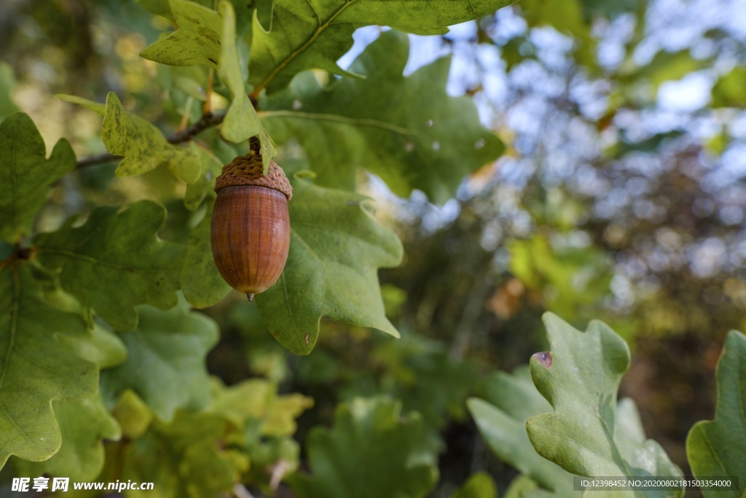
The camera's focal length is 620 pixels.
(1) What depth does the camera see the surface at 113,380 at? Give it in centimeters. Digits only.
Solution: 17.8
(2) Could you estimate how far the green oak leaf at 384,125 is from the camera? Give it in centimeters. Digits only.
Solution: 16.6
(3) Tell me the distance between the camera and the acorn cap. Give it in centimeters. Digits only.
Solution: 12.0
